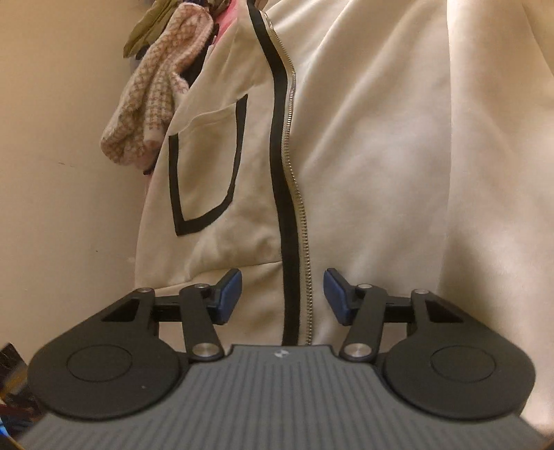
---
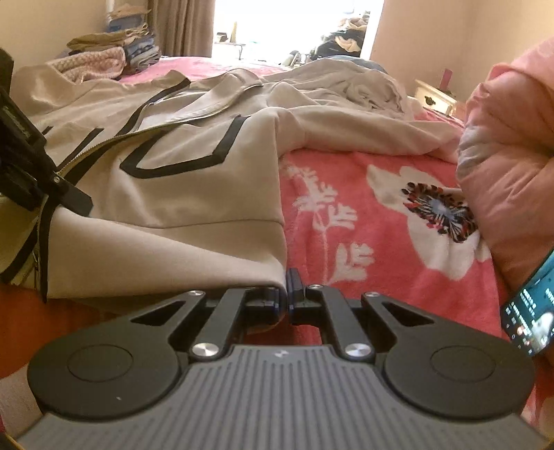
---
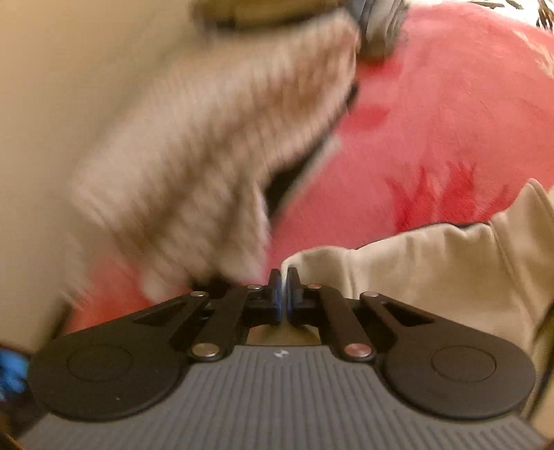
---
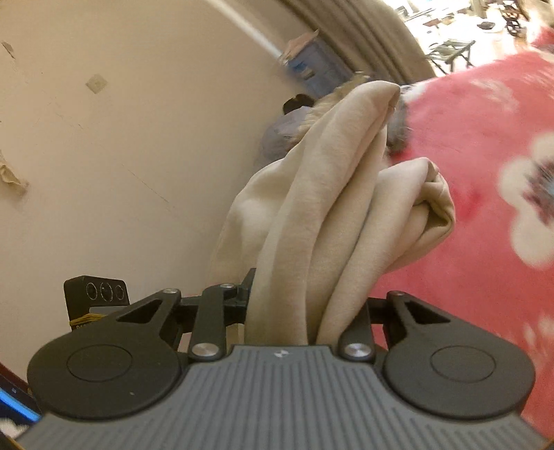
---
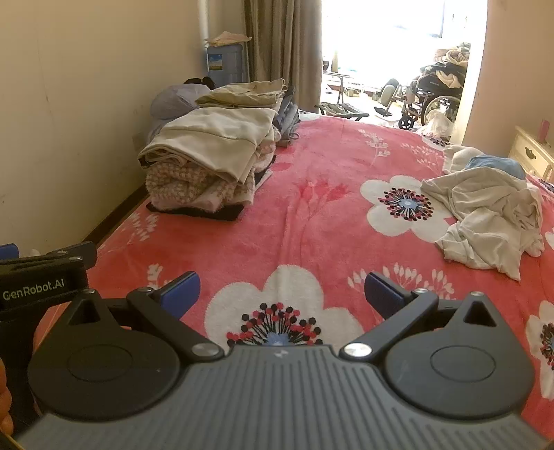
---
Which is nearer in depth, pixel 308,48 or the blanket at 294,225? blanket at 294,225
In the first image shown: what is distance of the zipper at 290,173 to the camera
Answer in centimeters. 17.7
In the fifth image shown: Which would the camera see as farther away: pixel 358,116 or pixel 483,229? pixel 358,116
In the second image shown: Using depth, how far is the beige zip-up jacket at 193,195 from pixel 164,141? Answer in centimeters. 11.1
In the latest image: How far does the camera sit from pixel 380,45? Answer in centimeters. 244.6
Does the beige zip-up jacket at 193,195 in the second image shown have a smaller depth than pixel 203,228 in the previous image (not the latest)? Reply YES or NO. YES
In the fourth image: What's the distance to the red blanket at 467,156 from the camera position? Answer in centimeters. 41.3
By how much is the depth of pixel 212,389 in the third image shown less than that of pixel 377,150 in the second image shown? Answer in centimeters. 28.5
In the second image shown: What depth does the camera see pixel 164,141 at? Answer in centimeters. 24.9
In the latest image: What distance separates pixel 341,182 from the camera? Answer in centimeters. 60.6
